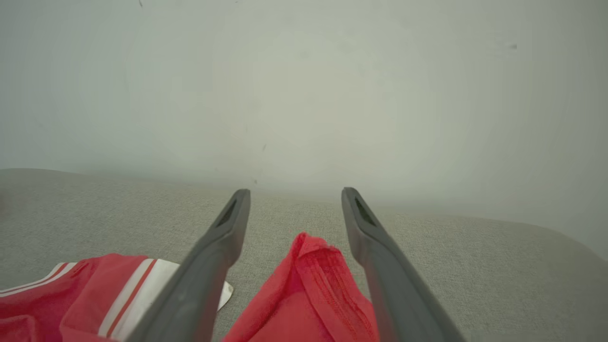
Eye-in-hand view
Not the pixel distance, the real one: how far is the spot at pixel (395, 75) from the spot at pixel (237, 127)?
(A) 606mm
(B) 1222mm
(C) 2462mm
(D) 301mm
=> D
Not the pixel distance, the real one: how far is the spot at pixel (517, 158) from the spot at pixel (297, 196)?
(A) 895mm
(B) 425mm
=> B
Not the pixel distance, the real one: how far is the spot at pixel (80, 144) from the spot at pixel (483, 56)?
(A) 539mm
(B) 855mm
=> B
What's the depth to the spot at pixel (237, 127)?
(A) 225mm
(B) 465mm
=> B
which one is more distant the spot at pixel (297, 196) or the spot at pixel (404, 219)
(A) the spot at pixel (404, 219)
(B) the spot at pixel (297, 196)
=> B
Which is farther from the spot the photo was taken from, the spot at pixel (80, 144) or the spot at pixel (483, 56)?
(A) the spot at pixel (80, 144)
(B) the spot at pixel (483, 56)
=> A
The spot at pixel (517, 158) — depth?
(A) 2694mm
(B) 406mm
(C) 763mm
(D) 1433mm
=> B
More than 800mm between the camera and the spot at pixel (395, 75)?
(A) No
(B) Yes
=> A
